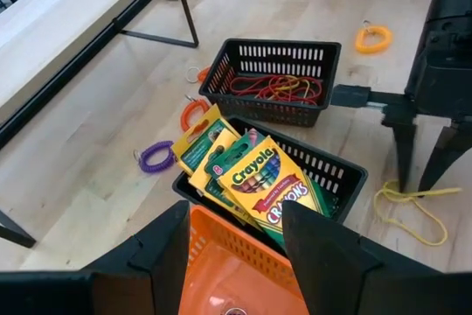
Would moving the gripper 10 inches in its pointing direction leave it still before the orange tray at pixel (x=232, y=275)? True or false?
false

